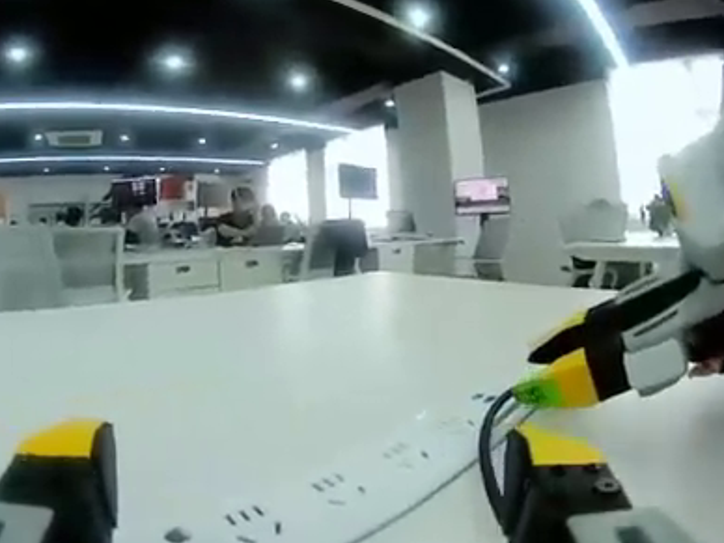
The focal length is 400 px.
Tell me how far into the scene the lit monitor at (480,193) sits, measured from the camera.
Roughly 3.83 m.

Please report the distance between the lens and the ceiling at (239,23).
About 3.04 m from the camera.

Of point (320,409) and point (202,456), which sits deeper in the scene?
Point (320,409) is further away.

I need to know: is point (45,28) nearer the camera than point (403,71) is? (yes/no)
Yes

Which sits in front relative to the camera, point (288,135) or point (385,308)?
The nearer one is point (385,308).

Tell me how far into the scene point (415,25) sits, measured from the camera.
Roughly 3.03 m.

